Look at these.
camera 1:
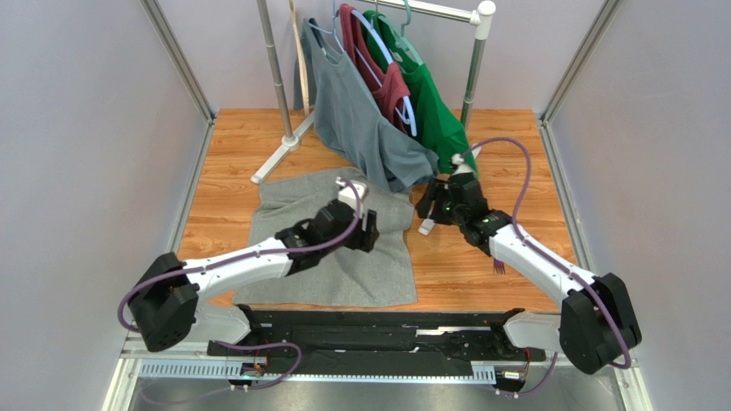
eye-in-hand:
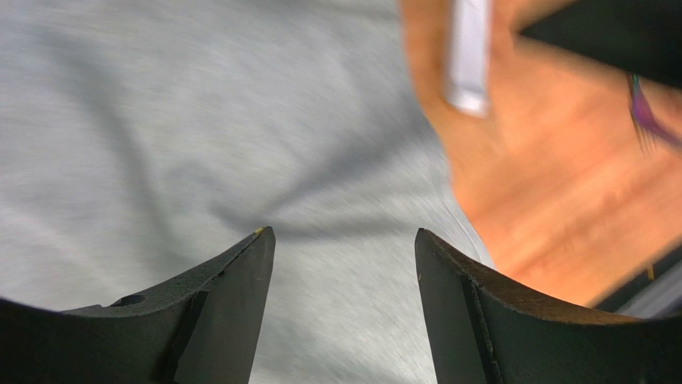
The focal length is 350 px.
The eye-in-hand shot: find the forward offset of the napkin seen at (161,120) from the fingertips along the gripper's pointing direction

Estimated 11.2 cm.

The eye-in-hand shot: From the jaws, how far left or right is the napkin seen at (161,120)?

That's 13.0 cm left.

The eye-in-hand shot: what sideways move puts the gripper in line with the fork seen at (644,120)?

30.6 cm right, more or less.

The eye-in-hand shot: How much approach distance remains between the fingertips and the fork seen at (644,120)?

I'd say 20.6 cm.

